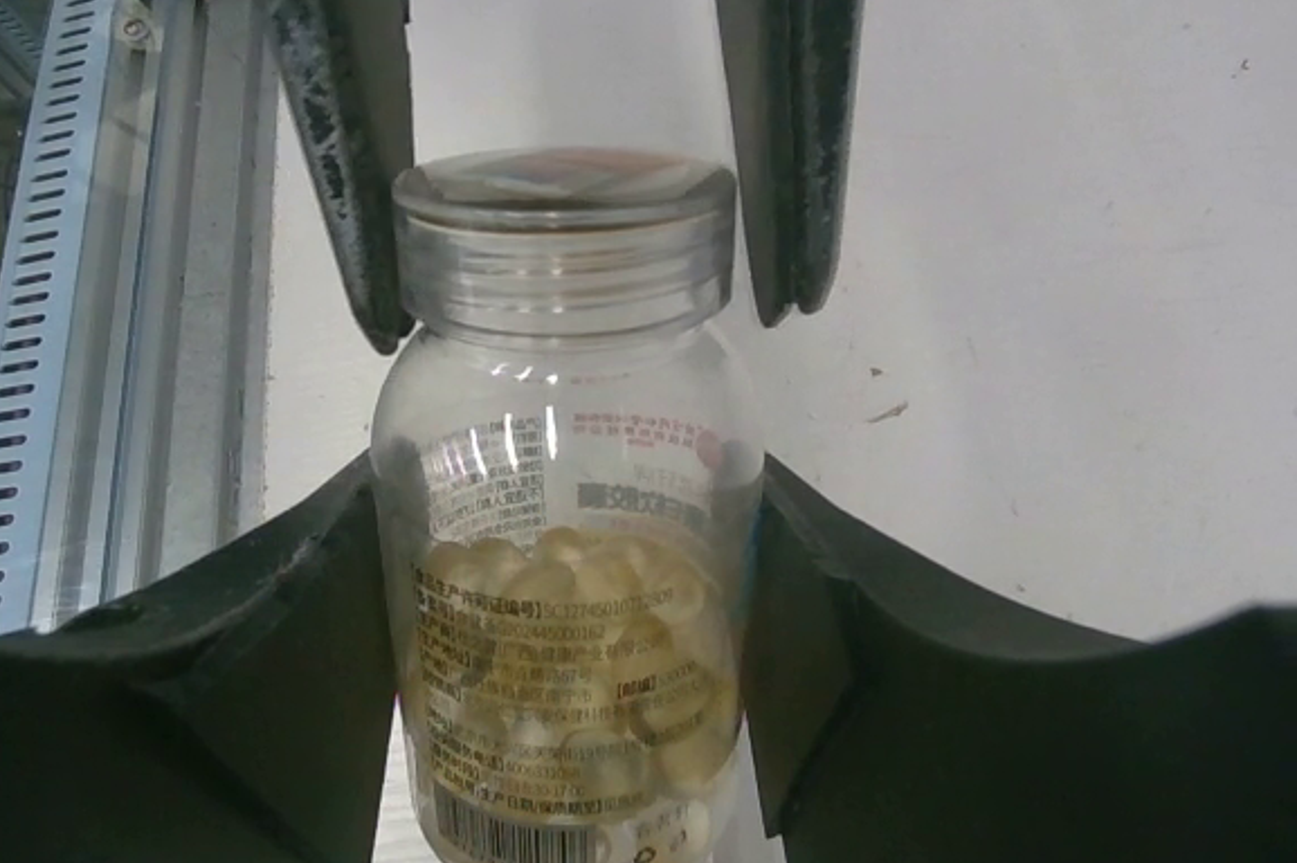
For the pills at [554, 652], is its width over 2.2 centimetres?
Yes.
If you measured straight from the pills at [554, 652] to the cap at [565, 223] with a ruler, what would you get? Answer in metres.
0.049 metres.
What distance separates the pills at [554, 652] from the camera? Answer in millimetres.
100 millimetres.
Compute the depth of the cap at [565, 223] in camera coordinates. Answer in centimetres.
9.0 centimetres.
